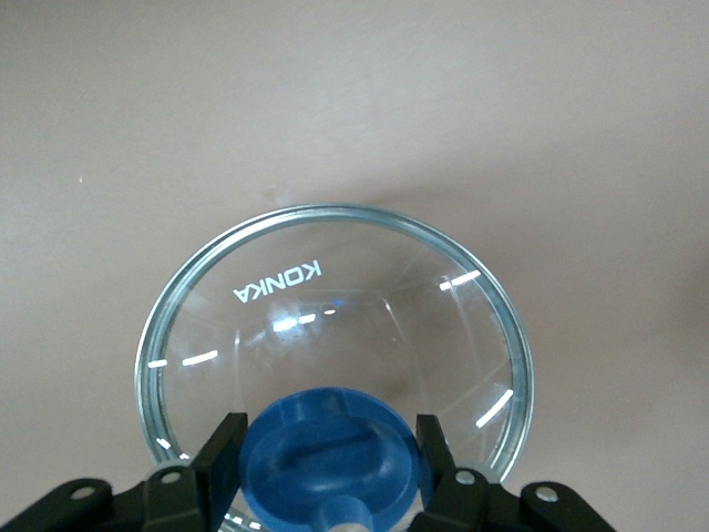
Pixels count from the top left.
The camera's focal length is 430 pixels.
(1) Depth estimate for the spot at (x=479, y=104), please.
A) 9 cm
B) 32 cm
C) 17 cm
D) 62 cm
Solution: B
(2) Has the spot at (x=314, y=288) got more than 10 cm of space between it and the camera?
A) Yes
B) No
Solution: A
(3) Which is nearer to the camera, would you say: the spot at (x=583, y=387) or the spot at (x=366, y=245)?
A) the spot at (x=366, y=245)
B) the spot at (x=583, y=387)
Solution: A
